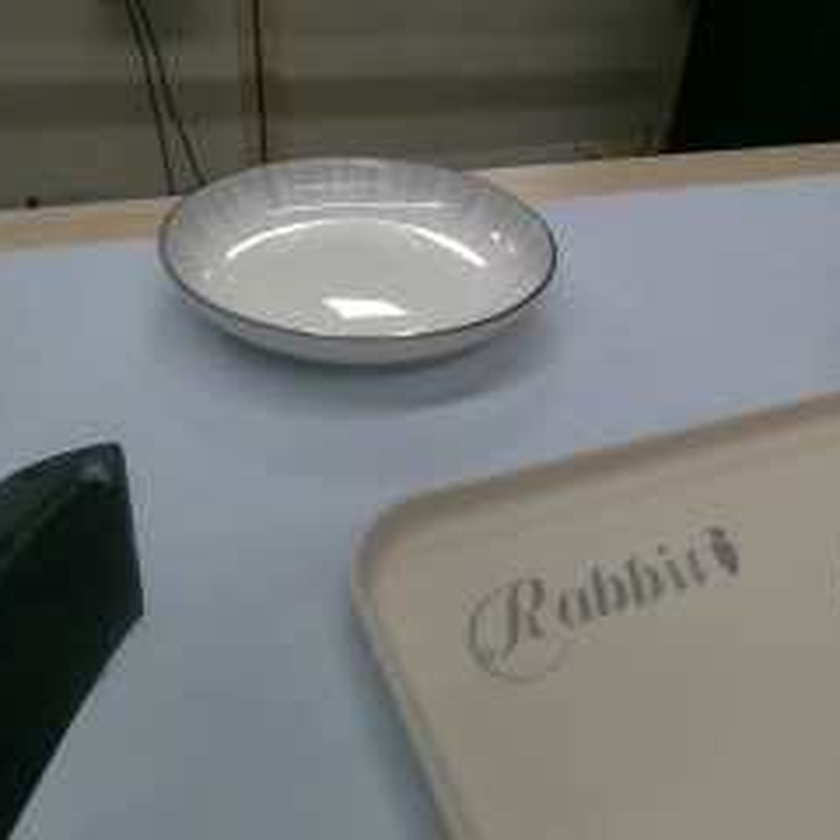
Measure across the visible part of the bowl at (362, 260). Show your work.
Physical size: about 17.6 cm
Opposite edges: (166, 260), (554, 260)
Size in the image = 554 - 166 = 388 px
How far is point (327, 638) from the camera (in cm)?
22.5
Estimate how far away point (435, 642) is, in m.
0.221
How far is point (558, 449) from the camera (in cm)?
29.7
